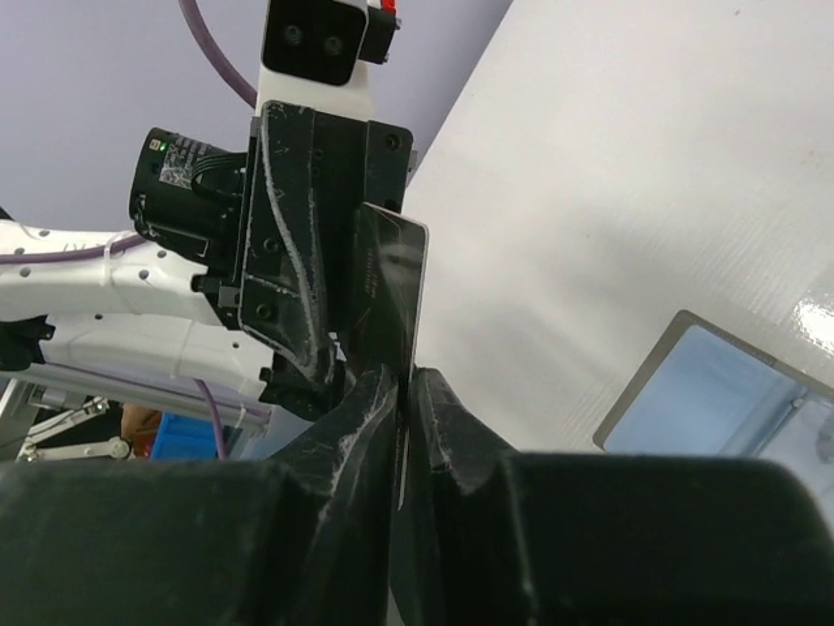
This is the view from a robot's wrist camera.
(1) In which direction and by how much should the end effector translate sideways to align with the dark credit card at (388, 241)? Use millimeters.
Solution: left 5
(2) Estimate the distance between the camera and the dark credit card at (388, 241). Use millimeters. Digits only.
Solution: 157
